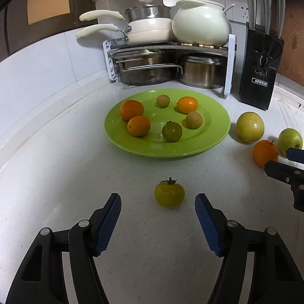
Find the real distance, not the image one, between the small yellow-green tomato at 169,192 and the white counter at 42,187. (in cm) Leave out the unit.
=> 19.8
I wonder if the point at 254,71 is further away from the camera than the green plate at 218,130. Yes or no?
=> Yes.
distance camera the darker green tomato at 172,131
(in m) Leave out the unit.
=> 0.194
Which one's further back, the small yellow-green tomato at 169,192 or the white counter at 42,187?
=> white counter
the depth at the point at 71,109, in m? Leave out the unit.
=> 0.368
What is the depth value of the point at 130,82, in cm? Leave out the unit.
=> 41.8
